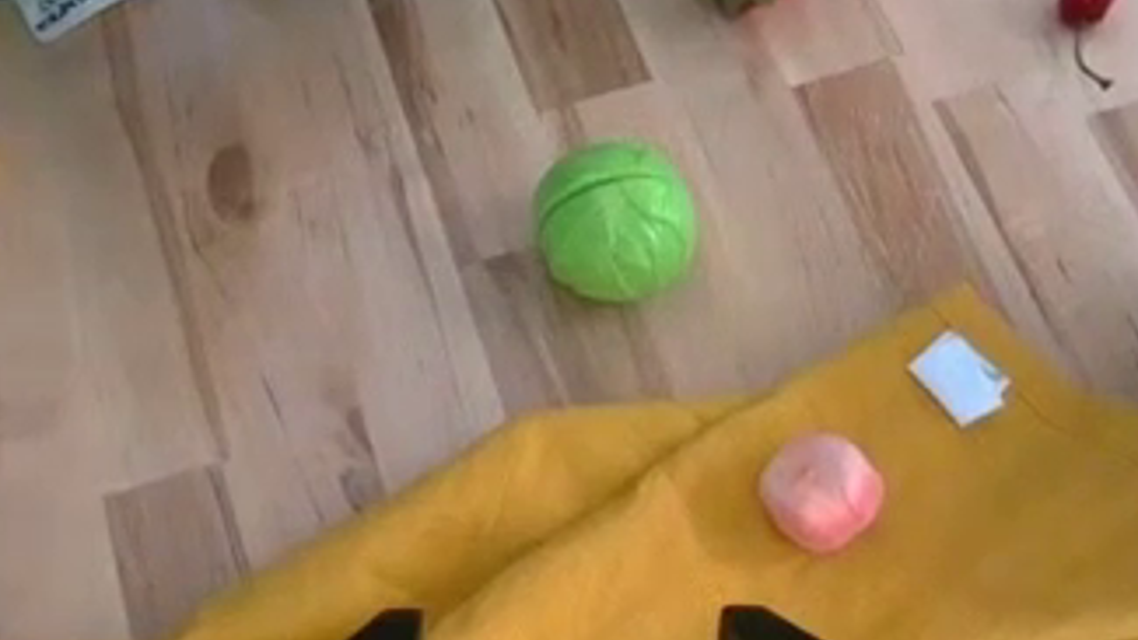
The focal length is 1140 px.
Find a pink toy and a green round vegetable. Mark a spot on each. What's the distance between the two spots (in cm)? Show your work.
Pink toy: at (817, 480), depth: about 31.5 cm
Green round vegetable: at (614, 211), depth: about 34.4 cm
Difference across the image: about 9.7 cm
Depth difference = 34.4 - 31.5 = 2.9 cm
Straight-line distance = sqrt(difference across the image^2 + depth difference^2) = sqrt(9.7^2 + 2.9^2) = 10.1 cm
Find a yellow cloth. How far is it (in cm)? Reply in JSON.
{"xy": [1080, 585], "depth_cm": 30.8}
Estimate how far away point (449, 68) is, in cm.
41.0
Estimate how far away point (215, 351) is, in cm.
38.0
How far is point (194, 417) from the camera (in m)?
0.373
